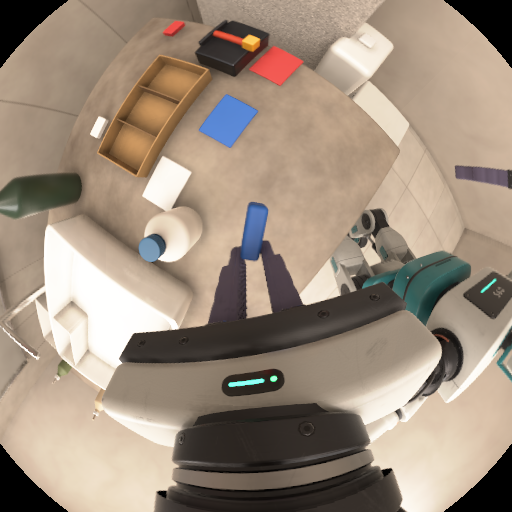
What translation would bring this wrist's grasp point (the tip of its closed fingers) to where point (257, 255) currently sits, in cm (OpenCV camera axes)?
(0.5, 0.2, -3.4)

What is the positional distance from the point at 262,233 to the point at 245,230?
0.050 ft

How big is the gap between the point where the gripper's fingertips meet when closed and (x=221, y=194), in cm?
21.1

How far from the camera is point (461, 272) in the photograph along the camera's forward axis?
0.29 metres

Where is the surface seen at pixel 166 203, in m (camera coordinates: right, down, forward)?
(-0.189, -0.111, 0.363)

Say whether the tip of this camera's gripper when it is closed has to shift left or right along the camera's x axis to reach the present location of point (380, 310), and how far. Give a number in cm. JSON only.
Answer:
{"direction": "right", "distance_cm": 5.2}

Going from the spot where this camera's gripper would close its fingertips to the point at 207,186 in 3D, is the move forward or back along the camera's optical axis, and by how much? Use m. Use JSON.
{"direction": "forward", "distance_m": 0.153}

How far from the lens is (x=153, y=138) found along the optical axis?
312 millimetres

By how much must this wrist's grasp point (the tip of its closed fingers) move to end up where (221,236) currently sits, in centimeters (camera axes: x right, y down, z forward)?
(-6.9, -3.9, 19.1)

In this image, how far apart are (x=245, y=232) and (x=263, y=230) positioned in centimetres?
1.6

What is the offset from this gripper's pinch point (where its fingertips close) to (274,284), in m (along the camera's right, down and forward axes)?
(0.016, 0.020, -0.091)

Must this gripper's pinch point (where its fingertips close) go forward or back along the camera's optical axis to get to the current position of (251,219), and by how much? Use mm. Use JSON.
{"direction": "back", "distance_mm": 46}

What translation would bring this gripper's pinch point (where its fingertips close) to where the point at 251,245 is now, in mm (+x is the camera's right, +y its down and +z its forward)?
(0, -7, -38)

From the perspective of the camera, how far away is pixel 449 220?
4.122 ft

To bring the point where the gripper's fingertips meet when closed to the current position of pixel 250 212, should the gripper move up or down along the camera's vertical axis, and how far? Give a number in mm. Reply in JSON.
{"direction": "up", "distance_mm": 35}

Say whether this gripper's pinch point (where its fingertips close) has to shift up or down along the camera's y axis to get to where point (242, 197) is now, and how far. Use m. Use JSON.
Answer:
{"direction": "up", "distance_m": 0.115}

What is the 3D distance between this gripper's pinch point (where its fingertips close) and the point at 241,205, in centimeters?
19.8

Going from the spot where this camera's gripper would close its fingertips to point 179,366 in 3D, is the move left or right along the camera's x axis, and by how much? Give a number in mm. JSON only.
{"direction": "left", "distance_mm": 24}

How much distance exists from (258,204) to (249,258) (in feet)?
0.16

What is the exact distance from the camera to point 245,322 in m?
0.08
